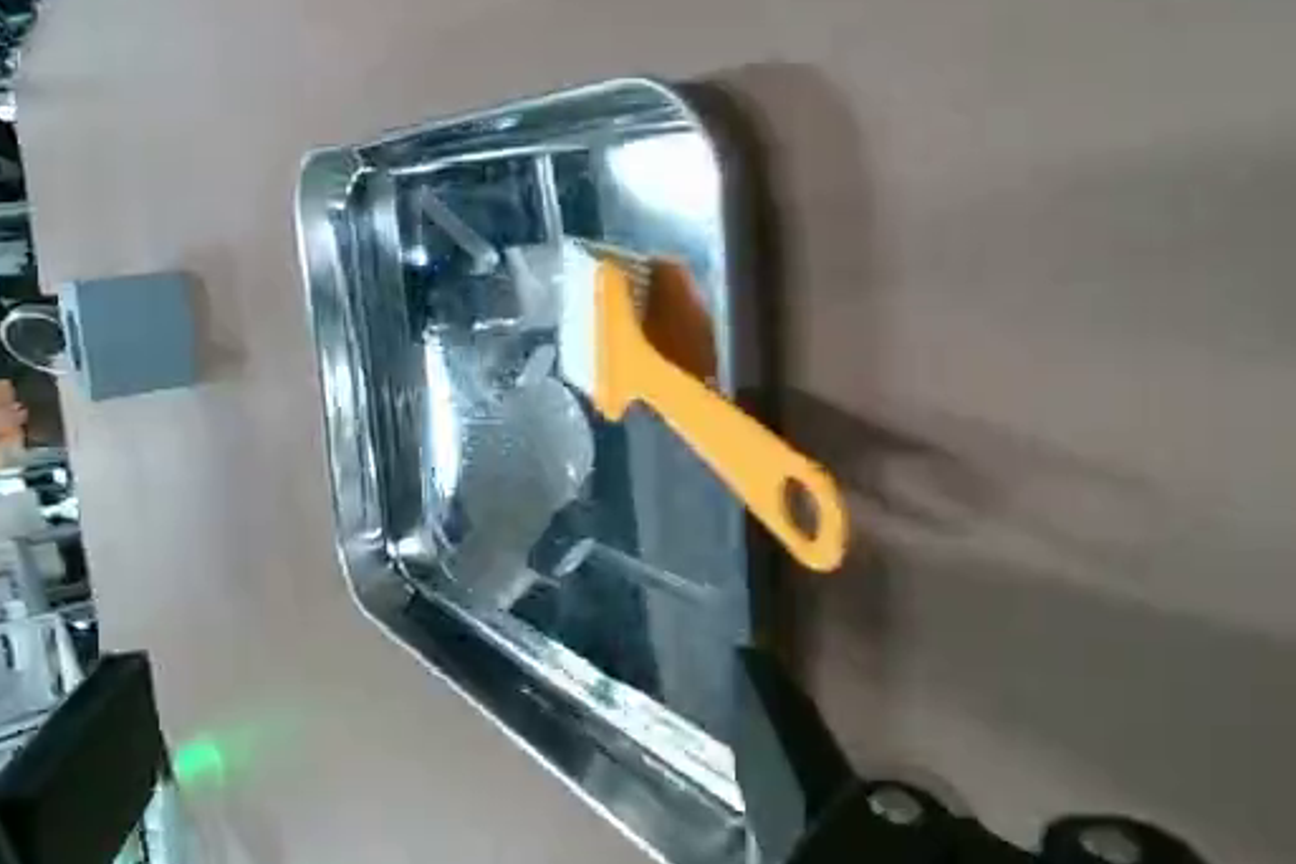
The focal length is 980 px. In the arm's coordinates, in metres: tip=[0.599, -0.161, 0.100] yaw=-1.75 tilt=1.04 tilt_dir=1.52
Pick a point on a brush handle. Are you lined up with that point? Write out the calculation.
Brush handle: pixel (751, 458)
Going straight down, the gripper lands at: (884, 509)
Gap right in the picture ~ -0.008 m
Gap up in the picture ~ 0.016 m
Picture right, in the arm's axes = (cos(yaw), sin(yaw)) = (cos(-1.75), sin(-1.75)) = (-0.178, -0.984)
Picture up, in the arm's axes = (-sin(yaw), cos(yaw)) = (0.984, -0.178)
Move = gap right * picture right + gap up * picture up = -0.008 * (-0.178, -0.984) + 0.016 * (0.984, -0.178) = (0.017, 0.005) m
Target = tip + move = (0.599, -0.161) + (0.017, 0.005) = (0.616, -0.156) m
Distance to move = sqrt(0.017**2 + 0.005**2) = 0.018 m
Lined up (within 0.02 m)? 0.018 < 0.02, so yes
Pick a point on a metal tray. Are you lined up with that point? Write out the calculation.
Metal tray: pixel (549, 552)
Going straight down, the gripper lands at: (884, 509)
Gap right in the picture ~ -0.130 m
Gap up in the picture ~ -0.065 m
Picture right, in the arm's axes = (cos(yaw), sin(yaw)) = (cos(-1.75), sin(-1.75)) = (-0.178, -0.984)
Picture up, in the arm's axes = (-sin(yaw), cos(yaw)) = (0.984, -0.178)
Move = gap right * picture right + gap up * picture up = -0.130 * (-0.178, -0.984) + (-0.065) * (0.984, -0.178) = (-0.041, 0.139) m
Target = tip + move = (0.599, -0.161) + (-0.041, 0.139) = (0.558, -0.022) m
Distance to move = sqrt((-0.041)**2 + 0.139**2) = 0.145 m
Lined up (within 0.02 m)? 0.145 >= 0.02, so no
